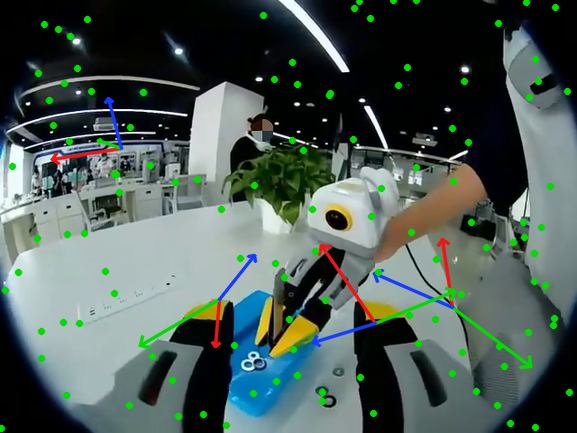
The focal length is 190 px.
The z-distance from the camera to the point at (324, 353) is 0.218 metres.
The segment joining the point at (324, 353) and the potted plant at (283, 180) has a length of 0.488 metres.
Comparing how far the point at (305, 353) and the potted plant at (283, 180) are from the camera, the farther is the potted plant at (283, 180).
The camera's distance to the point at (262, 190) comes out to 0.597 metres.
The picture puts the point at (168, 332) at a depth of 0.208 metres.
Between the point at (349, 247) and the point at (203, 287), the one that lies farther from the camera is the point at (203, 287).
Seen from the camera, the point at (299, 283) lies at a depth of 0.178 metres.
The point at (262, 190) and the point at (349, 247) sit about 0.457 metres from each other.
